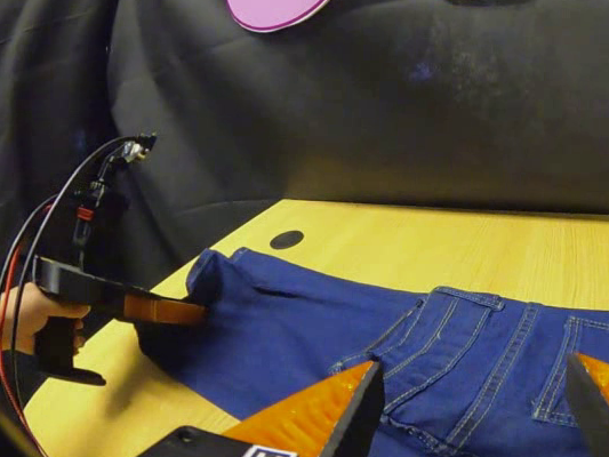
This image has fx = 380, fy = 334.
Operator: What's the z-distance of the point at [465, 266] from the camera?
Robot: The point at [465, 266] lies at roughly 392mm from the camera.
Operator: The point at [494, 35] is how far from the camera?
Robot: The distance between the camera and the point at [494, 35] comes out to 331mm.
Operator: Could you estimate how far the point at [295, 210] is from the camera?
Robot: The point at [295, 210] has a depth from the camera of 689mm.
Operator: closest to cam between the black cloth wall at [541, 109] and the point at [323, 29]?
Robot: Between the black cloth wall at [541, 109] and the point at [323, 29], the one closer to the camera is the black cloth wall at [541, 109].
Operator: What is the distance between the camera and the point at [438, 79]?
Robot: Measured from the camera, the point at [438, 79] is 408mm away.
